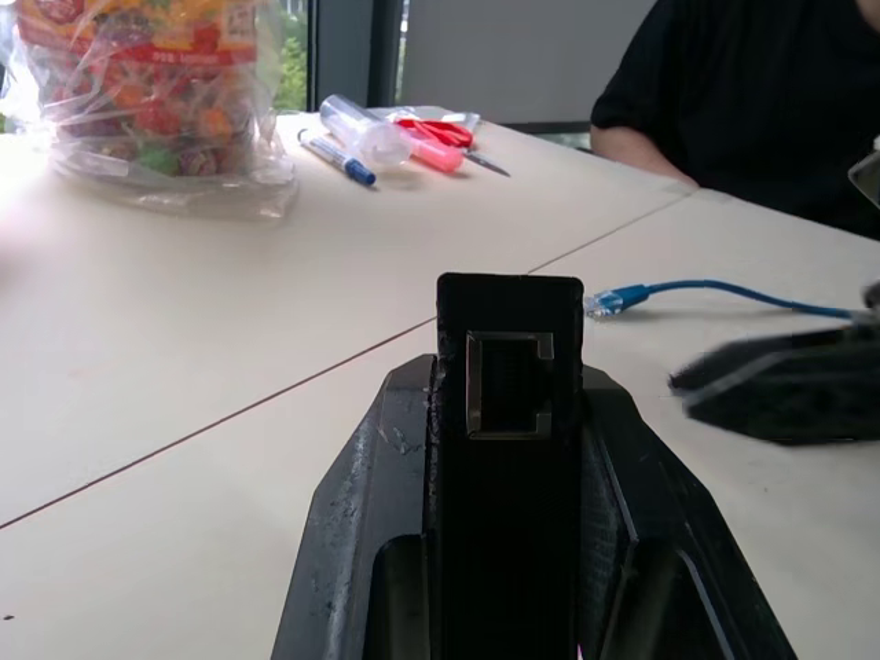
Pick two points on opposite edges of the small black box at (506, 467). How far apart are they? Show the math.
True size ≈ 1.9 cm
Edges: (437, 466), (579, 469)
Apparent size = √((579 − 437)² + (469 − 466)²) = 142 px
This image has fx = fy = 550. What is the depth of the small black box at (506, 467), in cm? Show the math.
Depth = focal length × true size ÷ apparent size = 550 × 1.9 ÷ 142 = 7.4 cm
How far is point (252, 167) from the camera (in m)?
0.384
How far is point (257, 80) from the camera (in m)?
0.361
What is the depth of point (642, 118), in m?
0.739
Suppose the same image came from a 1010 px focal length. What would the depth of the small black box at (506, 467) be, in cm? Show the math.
Depth = focal length × true size ÷ apparent size = 1010 × 1.9 ÷ 142 = 13.5 cm
